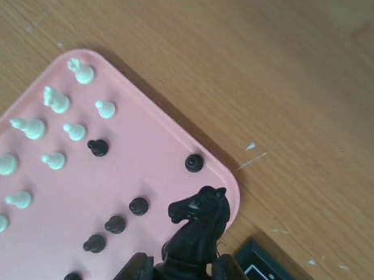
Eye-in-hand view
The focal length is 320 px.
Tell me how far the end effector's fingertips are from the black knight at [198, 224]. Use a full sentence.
The black knight at [198, 224] lies roughly 1.8cm from the fingertips.

